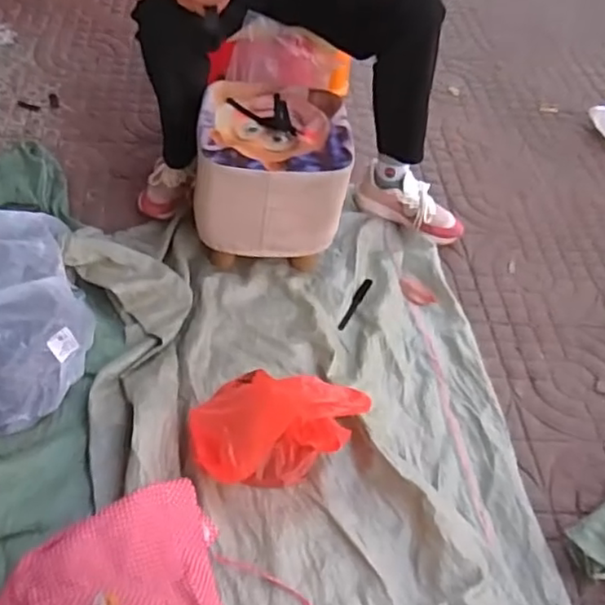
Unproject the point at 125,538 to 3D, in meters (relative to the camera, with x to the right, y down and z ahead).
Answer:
(-0.223, 0.296, 0.776)

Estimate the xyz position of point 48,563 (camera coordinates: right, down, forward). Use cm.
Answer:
(-30.5, 31.2, 73.3)

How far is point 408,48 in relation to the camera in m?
1.112

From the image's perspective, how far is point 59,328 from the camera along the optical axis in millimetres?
930

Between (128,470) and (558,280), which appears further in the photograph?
(558,280)

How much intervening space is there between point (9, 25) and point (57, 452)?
4.089ft

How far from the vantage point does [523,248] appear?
131.6cm

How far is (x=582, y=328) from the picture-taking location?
1202 millimetres

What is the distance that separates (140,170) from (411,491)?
0.846 m

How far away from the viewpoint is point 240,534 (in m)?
0.863

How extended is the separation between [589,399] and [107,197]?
0.954 m

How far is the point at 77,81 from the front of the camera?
150.6 cm

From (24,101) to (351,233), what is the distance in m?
0.809

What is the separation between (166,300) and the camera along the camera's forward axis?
1073mm

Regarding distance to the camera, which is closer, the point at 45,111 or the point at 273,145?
the point at 273,145

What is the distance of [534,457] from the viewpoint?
1018 millimetres

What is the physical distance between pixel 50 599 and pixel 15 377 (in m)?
0.317

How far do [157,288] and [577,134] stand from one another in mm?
1095

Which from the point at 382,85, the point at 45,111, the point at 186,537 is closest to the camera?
the point at 186,537

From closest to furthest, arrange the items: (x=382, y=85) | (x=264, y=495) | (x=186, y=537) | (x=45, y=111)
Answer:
(x=186, y=537)
(x=264, y=495)
(x=382, y=85)
(x=45, y=111)

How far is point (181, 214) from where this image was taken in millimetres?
1204

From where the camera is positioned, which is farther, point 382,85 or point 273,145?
point 382,85

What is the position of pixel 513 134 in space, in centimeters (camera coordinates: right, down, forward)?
(47.7, -38.4, 155.1)
